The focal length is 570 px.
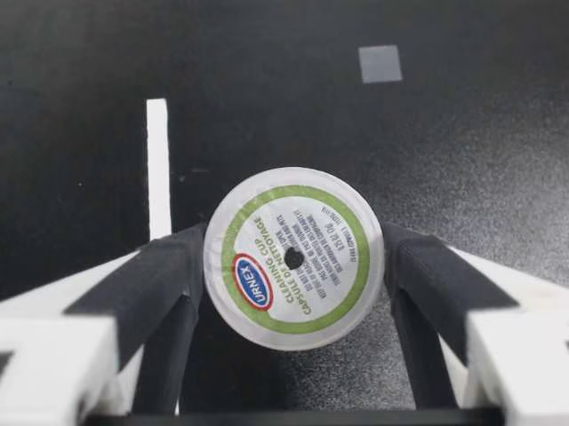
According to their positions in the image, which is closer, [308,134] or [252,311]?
[252,311]

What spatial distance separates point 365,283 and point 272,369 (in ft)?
0.40

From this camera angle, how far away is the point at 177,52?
10.39 inches

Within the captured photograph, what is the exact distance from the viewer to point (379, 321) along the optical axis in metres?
0.24

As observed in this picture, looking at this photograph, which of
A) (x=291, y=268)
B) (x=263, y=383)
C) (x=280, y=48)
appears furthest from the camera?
(x=280, y=48)

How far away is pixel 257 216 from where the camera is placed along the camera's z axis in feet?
0.41

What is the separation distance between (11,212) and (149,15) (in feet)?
0.36

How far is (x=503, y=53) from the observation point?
27.0 centimetres

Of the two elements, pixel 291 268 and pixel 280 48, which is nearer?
pixel 291 268

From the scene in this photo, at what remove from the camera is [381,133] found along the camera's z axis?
0.845ft

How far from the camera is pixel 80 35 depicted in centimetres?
26.4

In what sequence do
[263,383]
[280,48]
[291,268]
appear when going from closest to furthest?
[291,268]
[263,383]
[280,48]

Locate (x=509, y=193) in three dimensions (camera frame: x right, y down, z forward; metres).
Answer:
(0.092, -0.007, 0.253)

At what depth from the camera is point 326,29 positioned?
0.27 m

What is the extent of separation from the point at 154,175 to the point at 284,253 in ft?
0.47

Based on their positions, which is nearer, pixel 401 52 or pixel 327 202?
pixel 327 202

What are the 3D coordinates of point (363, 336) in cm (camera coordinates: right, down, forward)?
(2.5, 5.3, 23.5)

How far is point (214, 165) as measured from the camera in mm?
251

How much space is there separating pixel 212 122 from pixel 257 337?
0.15 metres

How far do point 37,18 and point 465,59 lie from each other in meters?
0.20

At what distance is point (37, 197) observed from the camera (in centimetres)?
24.5

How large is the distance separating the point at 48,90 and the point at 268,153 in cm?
10.5

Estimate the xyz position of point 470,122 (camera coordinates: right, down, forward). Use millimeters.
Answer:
(77, -40, 260)
